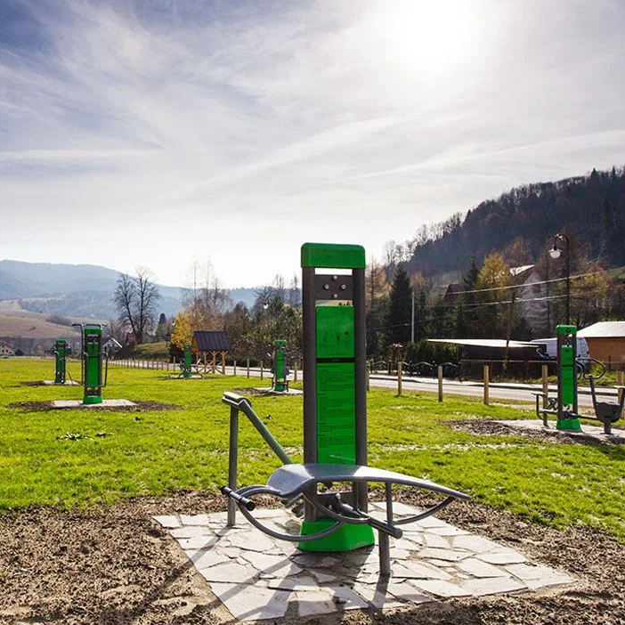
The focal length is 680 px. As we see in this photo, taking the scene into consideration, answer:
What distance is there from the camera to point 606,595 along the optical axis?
4083 mm

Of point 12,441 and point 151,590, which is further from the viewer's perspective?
point 12,441

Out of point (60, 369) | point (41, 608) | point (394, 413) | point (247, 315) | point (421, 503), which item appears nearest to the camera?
point (41, 608)

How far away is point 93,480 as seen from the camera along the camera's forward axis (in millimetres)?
7061

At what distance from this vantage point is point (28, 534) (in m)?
5.14

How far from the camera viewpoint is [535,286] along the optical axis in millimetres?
80364

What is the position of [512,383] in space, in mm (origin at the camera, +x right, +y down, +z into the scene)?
(9563, 3392, 32930)

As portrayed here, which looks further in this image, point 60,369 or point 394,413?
point 60,369

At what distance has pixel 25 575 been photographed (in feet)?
13.9

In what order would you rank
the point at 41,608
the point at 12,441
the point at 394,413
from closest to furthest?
the point at 41,608
the point at 12,441
the point at 394,413

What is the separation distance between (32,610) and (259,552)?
5.28ft

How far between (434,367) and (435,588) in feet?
127

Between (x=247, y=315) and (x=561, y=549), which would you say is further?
(x=247, y=315)

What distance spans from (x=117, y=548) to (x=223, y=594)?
121 centimetres

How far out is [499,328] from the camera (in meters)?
62.5

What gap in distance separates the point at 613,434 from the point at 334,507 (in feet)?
27.5

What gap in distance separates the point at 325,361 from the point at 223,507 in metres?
2.01

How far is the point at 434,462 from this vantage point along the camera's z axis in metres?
8.49

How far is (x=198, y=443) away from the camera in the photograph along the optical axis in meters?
9.86

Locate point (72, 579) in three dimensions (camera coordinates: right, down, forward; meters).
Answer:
(-1.48, 1.64, 4.19)

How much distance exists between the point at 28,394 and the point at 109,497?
15.0 m

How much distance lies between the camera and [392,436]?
35.9ft

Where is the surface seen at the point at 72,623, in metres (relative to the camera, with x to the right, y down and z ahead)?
(-1.24, 1.61, 3.52)
